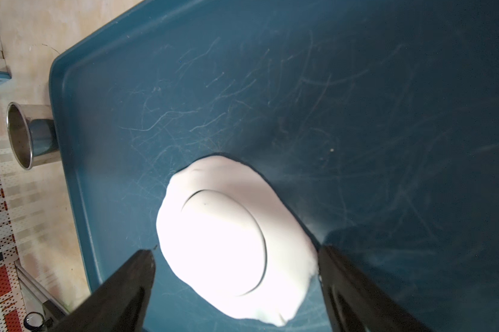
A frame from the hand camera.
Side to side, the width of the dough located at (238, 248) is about 10cm.
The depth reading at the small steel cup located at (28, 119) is 21cm.
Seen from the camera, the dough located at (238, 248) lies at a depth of 12cm.
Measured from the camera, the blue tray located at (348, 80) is 8cm away.
